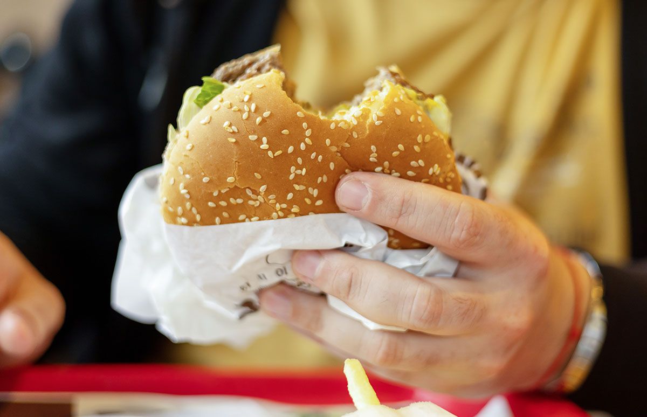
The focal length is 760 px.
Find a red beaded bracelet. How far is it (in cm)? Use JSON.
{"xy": [571, 332], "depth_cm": 34.2}
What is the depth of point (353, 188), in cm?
28.7
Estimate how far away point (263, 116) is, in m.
0.280
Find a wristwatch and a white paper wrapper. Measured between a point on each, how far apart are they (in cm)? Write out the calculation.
Wristwatch: at (588, 333), depth: about 35.0 cm
White paper wrapper: at (239, 263), depth: about 30.9 cm
Offset in the image plane: about 16.1 cm
Depth offset = 35.0 - 30.9 = 4.1 cm
Total distance = sqrt(offset in the image plane^2 + depth offset^2) = sqrt(16.1^2 + 4.1^2) = 16.6 cm
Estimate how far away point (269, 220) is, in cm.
29.8
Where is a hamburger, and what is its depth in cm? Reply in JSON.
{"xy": [294, 146], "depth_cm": 28.4}
